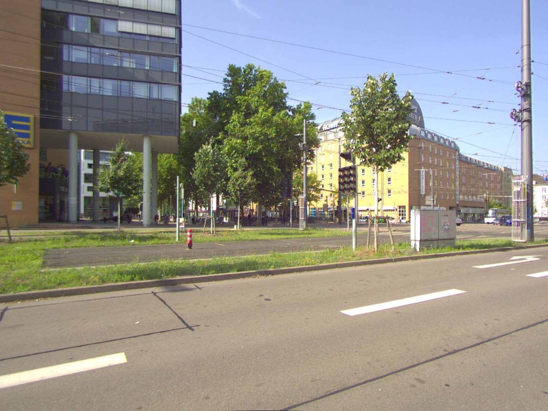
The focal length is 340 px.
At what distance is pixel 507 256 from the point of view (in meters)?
11.0

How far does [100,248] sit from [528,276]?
1440 cm

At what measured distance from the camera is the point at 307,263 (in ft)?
26.8

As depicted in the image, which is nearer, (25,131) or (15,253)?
(15,253)

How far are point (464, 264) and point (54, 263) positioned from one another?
38.1 ft

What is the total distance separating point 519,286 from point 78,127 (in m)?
39.4

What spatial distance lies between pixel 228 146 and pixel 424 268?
3667 cm

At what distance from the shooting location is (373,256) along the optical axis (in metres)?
9.56

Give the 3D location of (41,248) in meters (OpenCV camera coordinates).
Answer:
(-9.36, 1.67, 13.40)

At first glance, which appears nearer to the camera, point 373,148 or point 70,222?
point 373,148

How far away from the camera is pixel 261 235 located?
835 inches

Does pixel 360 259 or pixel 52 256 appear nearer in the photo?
pixel 360 259

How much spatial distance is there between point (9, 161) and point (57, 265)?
999 cm

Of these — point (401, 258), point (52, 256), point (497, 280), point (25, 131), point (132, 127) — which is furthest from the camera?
point (132, 127)

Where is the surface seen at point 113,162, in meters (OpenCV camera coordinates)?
(-13.71, -3.56, 28.64)

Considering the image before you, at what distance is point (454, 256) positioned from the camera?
10879 millimetres

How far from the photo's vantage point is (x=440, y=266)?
28.6 feet

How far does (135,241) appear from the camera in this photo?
54.7ft

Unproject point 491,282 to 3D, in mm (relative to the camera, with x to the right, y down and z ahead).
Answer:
(4428, 1511, 6933)

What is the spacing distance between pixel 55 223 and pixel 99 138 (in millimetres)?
12709

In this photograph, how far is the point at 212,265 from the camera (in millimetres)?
8033

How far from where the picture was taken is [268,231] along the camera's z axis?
2466 cm

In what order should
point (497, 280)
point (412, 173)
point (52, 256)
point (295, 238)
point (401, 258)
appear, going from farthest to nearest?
point (412, 173) > point (295, 238) > point (52, 256) > point (401, 258) > point (497, 280)
